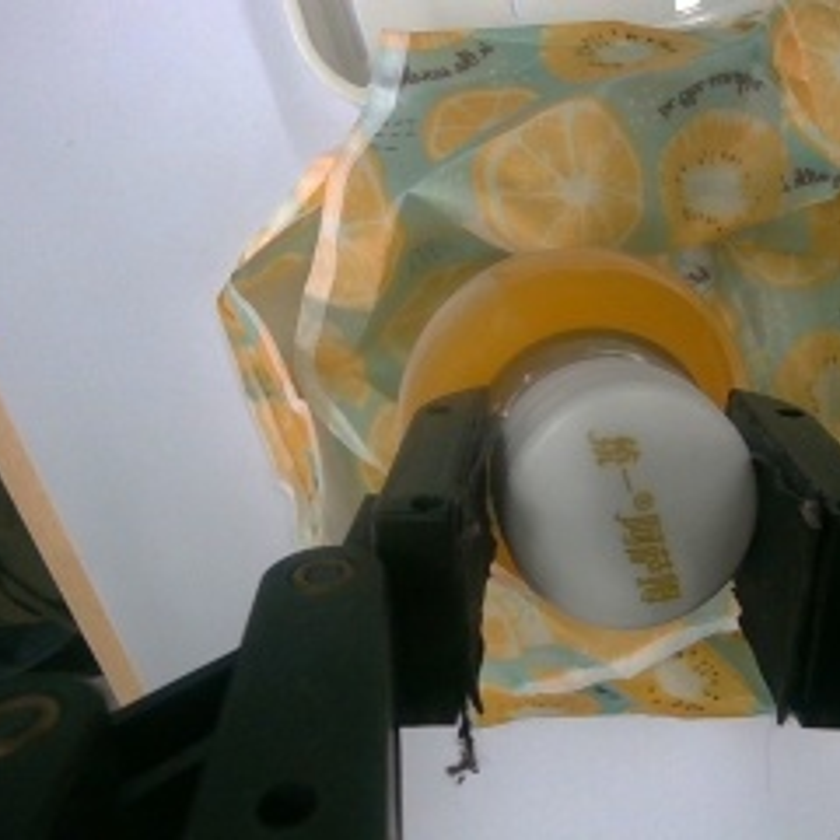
Question: Before I do anything, I need to know how wide the white cap at [628, 491] is.
A) 0.6 inches
B) 1.2 inches
Answer: B

Question: Along the viewing direction, how far away is the white cap at [628, 491]?
A) 1.5 inches
B) 5.4 inches
C) 3.5 inches
D) 2.3 inches
Answer: C

